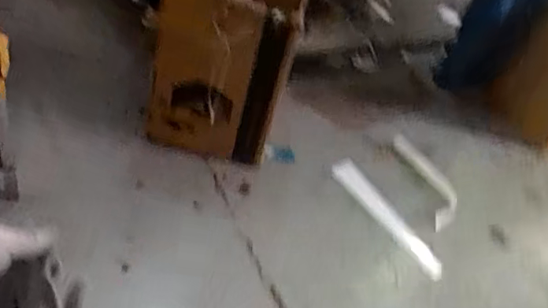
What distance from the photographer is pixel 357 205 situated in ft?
6.09

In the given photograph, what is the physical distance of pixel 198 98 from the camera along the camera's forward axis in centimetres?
183.4

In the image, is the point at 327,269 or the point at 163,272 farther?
the point at 327,269

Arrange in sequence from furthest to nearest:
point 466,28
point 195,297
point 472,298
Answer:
point 466,28, point 472,298, point 195,297

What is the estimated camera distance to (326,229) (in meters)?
1.80

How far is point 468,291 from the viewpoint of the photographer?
1692 mm

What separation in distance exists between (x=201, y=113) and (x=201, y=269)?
1.875ft

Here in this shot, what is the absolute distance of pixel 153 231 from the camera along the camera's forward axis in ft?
5.21

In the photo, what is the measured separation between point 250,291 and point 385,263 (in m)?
0.49

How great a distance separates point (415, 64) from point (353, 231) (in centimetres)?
83.2

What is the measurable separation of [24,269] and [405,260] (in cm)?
147.7

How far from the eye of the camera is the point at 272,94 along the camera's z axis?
5.932 ft

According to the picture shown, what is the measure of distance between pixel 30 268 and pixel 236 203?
1.34 metres

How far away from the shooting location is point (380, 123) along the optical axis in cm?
211.3

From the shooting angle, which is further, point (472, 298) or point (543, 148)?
point (543, 148)

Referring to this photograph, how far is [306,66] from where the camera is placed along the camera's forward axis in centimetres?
219.1

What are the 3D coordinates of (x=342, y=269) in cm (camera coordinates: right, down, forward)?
(21.6, 36.7, 176.0)

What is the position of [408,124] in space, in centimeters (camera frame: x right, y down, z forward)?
(49.6, -10.8, 208.6)

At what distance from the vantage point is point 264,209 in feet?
5.89

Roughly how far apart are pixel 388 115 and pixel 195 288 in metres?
1.04

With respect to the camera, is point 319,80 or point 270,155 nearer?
point 270,155

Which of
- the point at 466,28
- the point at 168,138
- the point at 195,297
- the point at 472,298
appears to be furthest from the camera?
the point at 466,28

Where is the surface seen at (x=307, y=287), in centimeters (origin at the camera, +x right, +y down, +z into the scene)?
(10.4, 42.0, 171.8)
